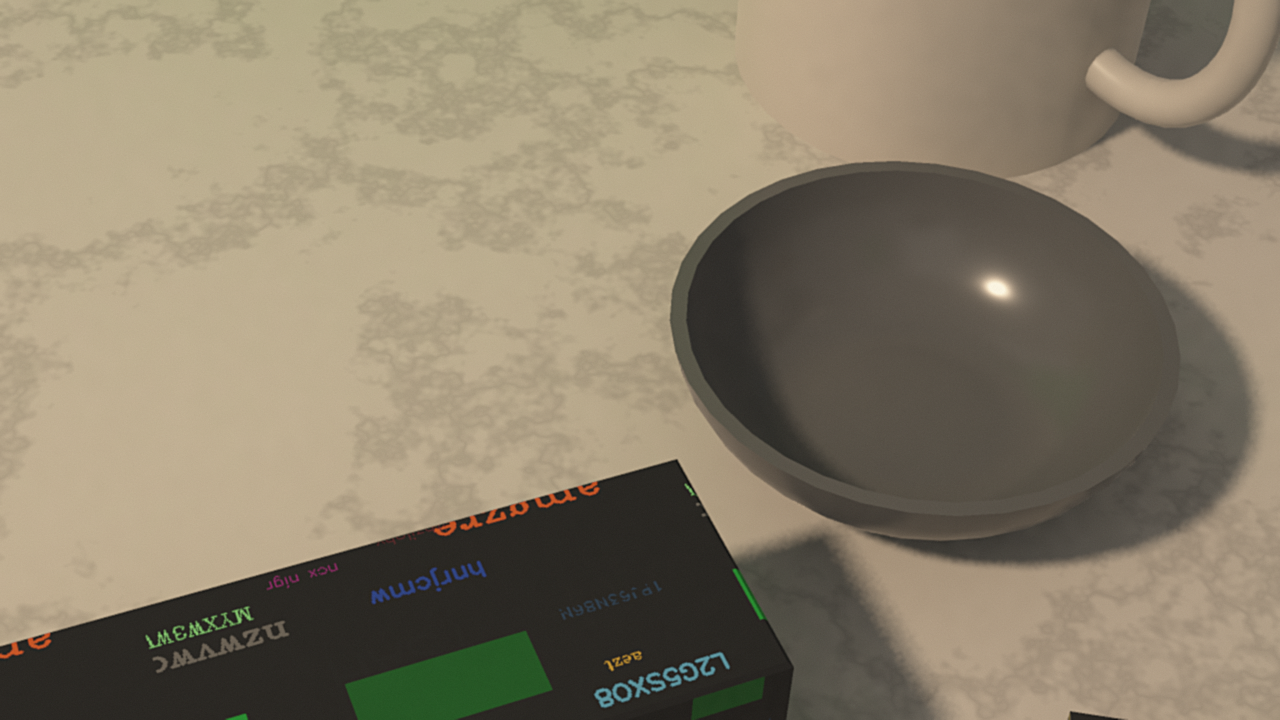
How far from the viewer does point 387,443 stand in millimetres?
393

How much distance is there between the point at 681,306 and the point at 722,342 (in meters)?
0.018

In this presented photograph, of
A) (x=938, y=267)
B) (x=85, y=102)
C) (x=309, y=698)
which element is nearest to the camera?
(x=309, y=698)

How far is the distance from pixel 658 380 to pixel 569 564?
9.0 centimetres

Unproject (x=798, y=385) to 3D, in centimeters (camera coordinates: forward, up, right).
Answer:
(40.3, -0.5, 3.1)

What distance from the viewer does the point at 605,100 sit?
47.0cm

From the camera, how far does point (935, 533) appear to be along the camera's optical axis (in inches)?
14.03

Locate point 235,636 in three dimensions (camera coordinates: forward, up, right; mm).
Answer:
(311, -41, -60)

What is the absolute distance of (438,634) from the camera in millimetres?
313

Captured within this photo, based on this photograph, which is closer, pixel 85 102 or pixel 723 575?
pixel 723 575

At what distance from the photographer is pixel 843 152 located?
0.457m

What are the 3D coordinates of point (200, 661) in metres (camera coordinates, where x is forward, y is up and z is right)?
(0.308, -0.044, -0.065)

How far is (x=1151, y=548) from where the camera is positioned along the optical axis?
0.382m

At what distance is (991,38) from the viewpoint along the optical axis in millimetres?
428

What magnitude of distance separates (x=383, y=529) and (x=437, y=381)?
0.126 ft

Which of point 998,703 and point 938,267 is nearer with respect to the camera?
point 998,703

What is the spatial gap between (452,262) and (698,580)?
13.0cm

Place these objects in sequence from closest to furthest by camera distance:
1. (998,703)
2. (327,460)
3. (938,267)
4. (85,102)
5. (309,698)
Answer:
(309,698) → (998,703) → (327,460) → (938,267) → (85,102)

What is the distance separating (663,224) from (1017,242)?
75 mm

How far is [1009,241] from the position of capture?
413 mm

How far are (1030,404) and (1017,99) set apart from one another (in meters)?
0.075

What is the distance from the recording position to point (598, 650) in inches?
12.28

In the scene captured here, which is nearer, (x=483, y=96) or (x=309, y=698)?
(x=309, y=698)
